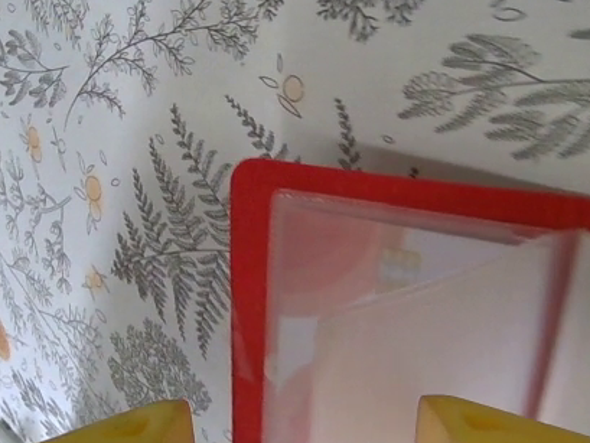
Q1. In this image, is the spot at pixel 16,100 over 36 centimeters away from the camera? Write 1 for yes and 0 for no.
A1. 0

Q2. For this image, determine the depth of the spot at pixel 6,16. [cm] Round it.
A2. 27 centimeters

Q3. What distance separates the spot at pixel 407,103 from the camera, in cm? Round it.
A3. 13 centimeters

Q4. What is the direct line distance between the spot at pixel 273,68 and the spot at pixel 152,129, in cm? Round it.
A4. 7 centimeters

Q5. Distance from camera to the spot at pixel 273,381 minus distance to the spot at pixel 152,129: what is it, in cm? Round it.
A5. -6 centimeters

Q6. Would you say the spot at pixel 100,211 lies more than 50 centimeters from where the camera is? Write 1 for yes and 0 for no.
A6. 0

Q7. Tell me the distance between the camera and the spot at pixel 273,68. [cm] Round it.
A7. 16 centimeters

